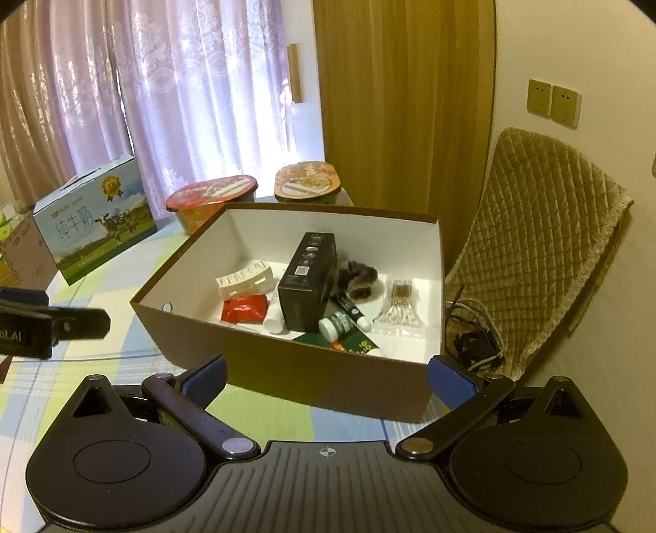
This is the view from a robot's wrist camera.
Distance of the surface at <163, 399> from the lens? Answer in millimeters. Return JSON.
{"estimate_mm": 72}
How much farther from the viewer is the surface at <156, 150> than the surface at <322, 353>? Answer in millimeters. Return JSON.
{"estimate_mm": 1024}
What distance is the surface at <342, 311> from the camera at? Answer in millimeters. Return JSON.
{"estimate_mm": 424}
